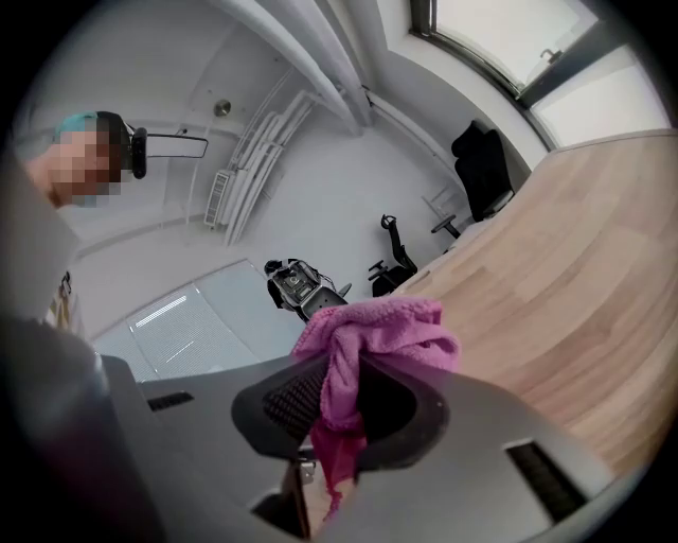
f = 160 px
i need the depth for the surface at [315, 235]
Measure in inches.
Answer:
92.2 inches.
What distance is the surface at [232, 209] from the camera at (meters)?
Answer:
2.084 meters.
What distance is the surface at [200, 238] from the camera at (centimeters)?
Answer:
221.0 centimeters.
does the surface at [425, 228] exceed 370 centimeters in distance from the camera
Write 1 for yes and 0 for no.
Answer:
0
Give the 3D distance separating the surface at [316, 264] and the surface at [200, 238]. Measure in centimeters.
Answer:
211.8 centimeters.
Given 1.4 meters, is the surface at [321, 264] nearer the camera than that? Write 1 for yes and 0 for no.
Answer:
0
